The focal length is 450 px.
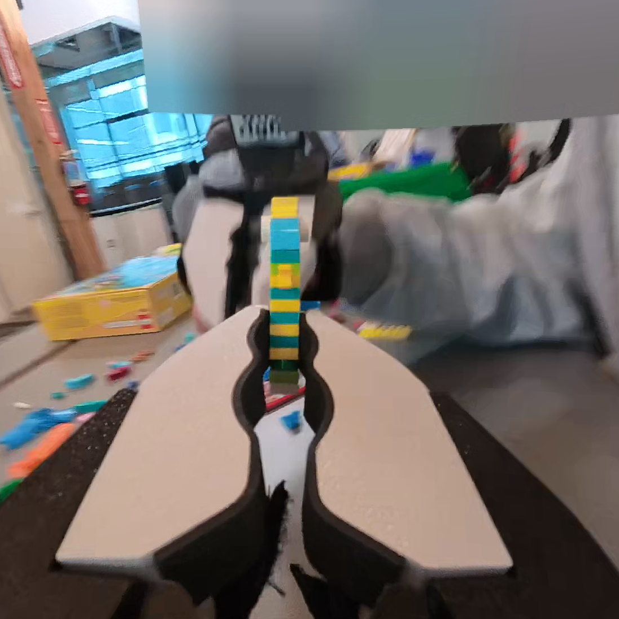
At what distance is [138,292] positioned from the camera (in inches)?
22.45

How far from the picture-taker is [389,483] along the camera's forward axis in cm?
7.4

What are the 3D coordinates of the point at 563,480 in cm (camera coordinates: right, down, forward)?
(12.5, 8.7, 22.8)

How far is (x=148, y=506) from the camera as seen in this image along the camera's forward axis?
67 mm

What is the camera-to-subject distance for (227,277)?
0.198m

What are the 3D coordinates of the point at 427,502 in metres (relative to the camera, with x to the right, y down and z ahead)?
(0.018, 0.031, 0.071)

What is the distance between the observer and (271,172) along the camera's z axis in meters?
0.263

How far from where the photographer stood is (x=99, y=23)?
174.67 inches

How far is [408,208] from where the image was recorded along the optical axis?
347 millimetres

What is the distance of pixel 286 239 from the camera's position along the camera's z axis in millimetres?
120

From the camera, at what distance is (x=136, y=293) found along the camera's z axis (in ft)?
1.874
